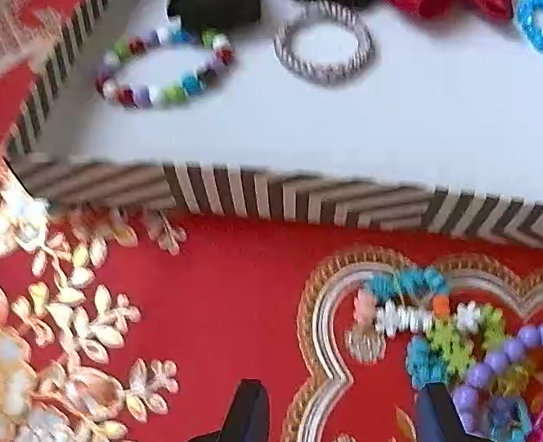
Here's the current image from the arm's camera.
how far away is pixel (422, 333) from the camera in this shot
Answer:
19cm
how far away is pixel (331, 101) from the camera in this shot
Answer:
25cm
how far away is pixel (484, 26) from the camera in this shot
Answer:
28cm
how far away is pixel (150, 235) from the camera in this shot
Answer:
22cm
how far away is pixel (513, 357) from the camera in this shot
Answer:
17cm
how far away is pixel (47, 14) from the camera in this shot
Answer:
31cm
